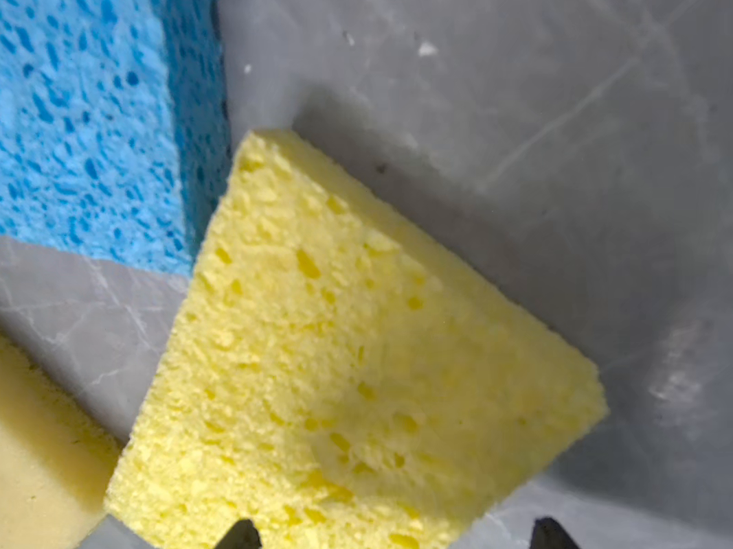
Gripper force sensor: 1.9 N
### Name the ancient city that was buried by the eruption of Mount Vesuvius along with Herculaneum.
Pompeii

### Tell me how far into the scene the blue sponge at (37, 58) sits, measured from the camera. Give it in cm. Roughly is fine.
9 centimetres

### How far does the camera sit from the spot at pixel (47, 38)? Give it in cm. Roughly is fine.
9 centimetres

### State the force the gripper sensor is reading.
The gripper force sensor is reading 1.9 N.

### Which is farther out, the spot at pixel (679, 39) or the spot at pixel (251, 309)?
the spot at pixel (251, 309)

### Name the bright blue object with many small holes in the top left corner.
A blue sponge

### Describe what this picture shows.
Several sponges in yellow and blue lie on a grey marbled surface, with the dark tips of a gripper visible at the bottom edge.

